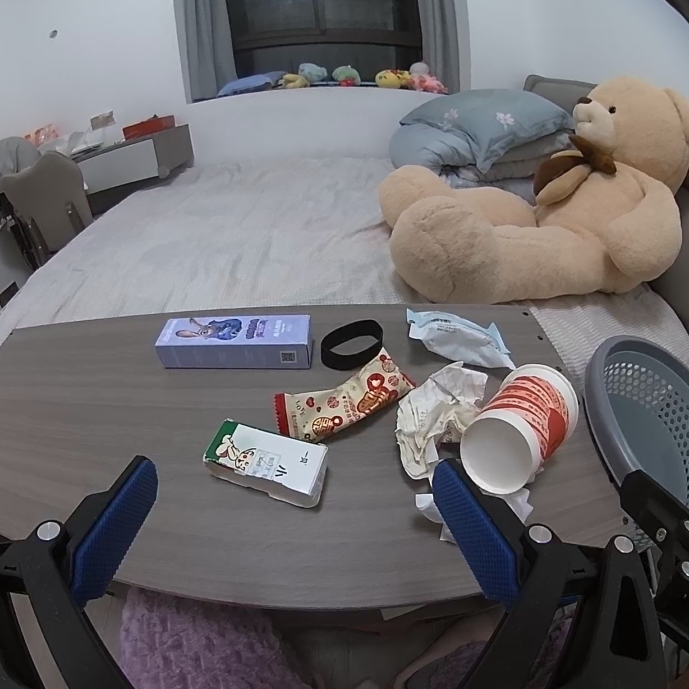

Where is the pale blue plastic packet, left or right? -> right
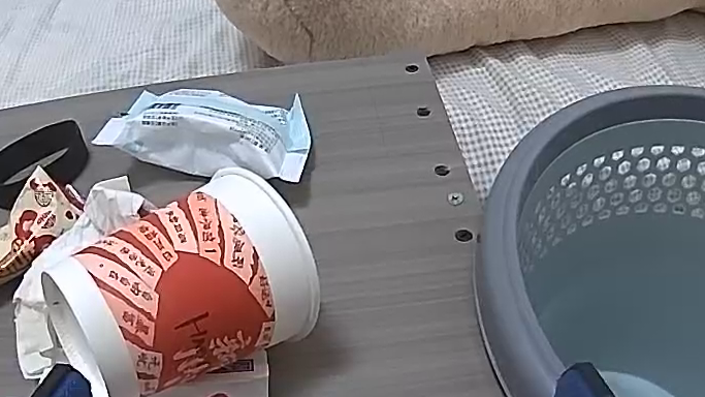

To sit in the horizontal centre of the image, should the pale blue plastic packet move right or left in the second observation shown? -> right
